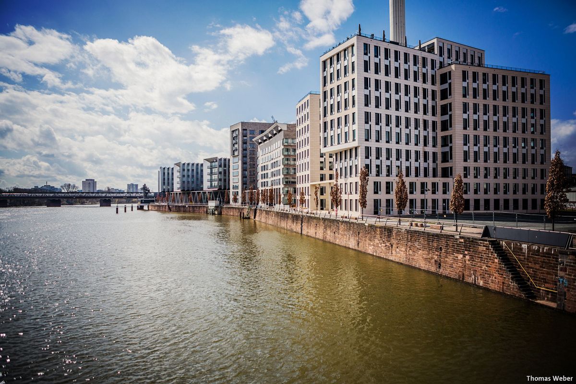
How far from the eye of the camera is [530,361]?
14.7 metres

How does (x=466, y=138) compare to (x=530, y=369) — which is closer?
(x=530, y=369)

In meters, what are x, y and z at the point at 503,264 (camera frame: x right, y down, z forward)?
(15.41, 5.16, 22.83)

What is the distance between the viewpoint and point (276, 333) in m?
18.0

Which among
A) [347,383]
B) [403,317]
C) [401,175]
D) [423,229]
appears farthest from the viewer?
[401,175]

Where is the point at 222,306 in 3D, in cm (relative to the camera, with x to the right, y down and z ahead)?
(-463, 806, 2261)

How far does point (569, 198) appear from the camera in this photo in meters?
69.0

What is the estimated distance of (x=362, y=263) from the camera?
115ft

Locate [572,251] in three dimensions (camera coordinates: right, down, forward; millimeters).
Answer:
(16529, 3473, 18578)

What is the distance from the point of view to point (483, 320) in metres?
19.1

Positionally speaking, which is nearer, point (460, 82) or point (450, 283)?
point (450, 283)

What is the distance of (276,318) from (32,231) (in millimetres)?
76049

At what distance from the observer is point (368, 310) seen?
21.2m

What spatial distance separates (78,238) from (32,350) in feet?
166

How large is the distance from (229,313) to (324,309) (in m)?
6.38

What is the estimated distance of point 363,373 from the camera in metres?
14.0

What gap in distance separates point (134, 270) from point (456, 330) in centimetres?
3008

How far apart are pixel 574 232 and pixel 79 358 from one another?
3622cm

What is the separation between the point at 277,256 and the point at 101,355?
85.9 feet

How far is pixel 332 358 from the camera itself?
15328 mm

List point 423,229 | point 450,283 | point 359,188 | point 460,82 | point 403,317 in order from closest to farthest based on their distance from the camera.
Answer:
point 403,317, point 450,283, point 423,229, point 359,188, point 460,82

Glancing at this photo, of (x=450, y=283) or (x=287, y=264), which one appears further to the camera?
(x=287, y=264)

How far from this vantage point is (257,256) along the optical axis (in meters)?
41.0
